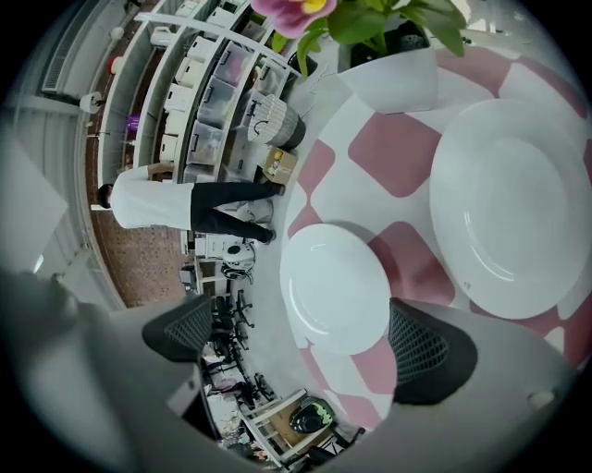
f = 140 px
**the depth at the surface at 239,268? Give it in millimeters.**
1756 mm.

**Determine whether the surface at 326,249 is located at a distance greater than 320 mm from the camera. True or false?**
False.

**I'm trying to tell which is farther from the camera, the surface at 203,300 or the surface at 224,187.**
The surface at 224,187.

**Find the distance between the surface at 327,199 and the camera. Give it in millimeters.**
152 mm.

